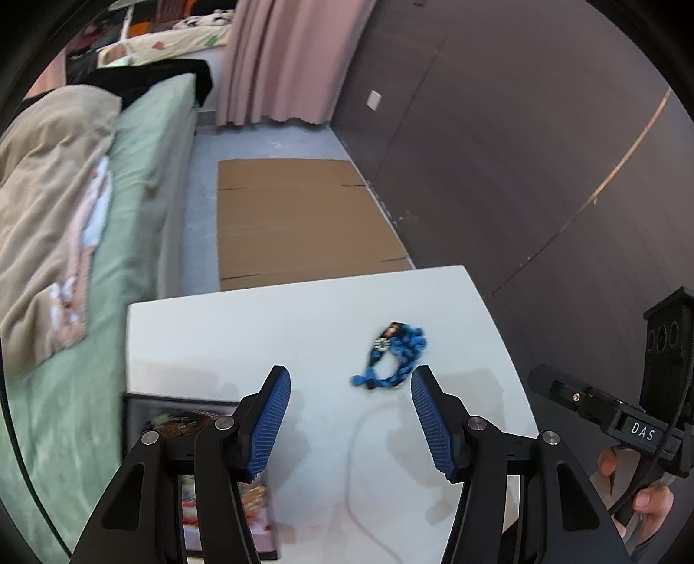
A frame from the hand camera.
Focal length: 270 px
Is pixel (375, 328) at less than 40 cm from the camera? Yes.
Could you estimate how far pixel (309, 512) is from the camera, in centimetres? 17.3 cm.
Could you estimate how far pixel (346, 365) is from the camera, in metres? 0.256 m.
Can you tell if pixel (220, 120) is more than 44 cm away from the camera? Yes.
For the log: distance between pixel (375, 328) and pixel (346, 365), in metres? 0.055 m.
